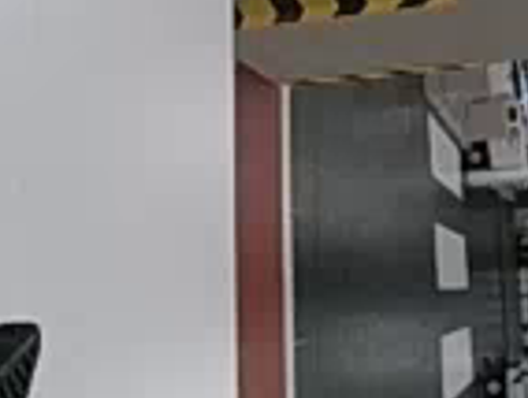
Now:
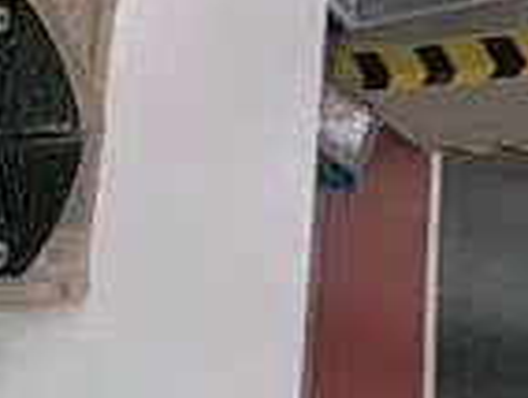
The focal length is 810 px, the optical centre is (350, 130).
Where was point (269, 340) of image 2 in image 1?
[219, 252]
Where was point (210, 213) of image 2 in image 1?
[181, 171]
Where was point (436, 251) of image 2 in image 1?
[290, 176]
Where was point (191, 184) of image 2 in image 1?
[170, 152]
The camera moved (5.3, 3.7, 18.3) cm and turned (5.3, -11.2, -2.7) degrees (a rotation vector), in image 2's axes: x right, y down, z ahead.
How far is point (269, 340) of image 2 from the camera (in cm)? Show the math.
Match in image 1: (219, 252)
Lens distortion: small
Corrected for the turn = (219, 252) rotated by (-5.3, 11.2, 2.7) degrees = (370, 325)
Parallax in x = 370 − 269 = 101 px
Pixels from centre = 370 − 350 = 20 px
Depth = (focal length × move right − pixels from centre × move ahead) / parallax = (810 × 5.3 − 20 × 18.3) / 101 = (4293 − 366) / 101 = 3927 / 101 = 38.9 cm
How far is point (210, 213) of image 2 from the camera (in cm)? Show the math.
Match in image 1: (181, 171)
Lens distortion: small
Corrected for the turn = (181, 171) rotated by (-5.3, 11.2, 2.7) degrees = (338, 241)
Parallax in x = 338 − 210 = 128 px
Pixels from centre = 338 − 350 = -12 px
Depth = (focal length × move right − pixels from centre × move ahead) / parallax = (810 × 5.3 − (-12) × 18.3) / 128 = (4293 − (-219.6)) / 128 = 4512.6 / 128 = 35.3 cm
